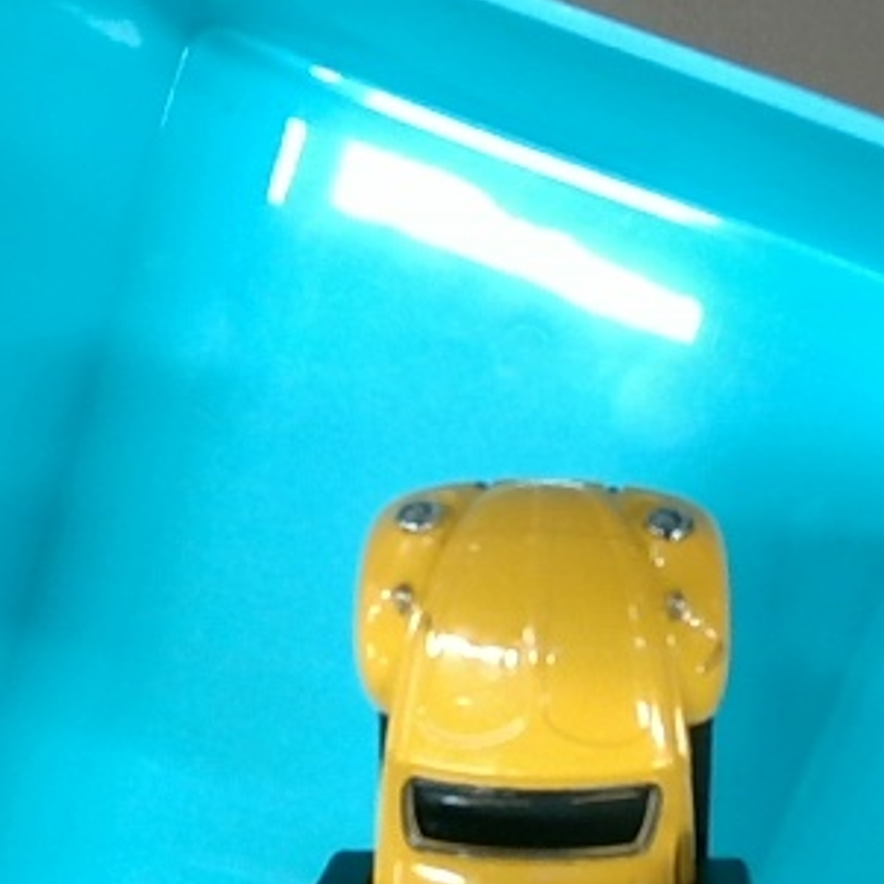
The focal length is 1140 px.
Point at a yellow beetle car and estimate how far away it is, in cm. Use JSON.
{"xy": [544, 621], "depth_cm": 13.9}
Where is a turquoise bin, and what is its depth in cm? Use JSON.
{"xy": [218, 221], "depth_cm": 30.0}
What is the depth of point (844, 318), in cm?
28.8
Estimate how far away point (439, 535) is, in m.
0.15
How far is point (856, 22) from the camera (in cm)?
27.8
